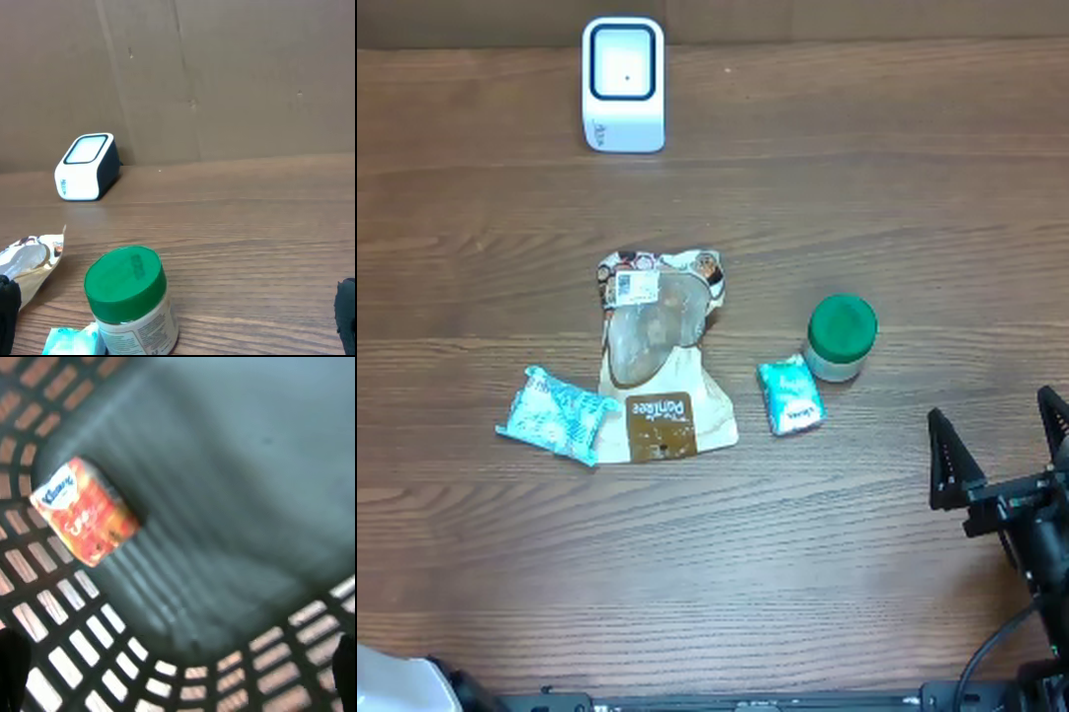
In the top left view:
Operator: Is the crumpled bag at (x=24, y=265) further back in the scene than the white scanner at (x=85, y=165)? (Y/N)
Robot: N
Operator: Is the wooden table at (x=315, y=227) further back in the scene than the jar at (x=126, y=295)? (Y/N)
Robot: Y
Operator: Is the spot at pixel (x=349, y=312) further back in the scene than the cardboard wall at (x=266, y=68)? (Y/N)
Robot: N
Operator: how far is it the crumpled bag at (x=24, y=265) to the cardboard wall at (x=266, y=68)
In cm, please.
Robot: 47.4 centimetres
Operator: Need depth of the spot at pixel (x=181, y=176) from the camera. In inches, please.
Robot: 24.2 inches
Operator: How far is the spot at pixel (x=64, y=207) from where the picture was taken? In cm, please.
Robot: 58.4 centimetres
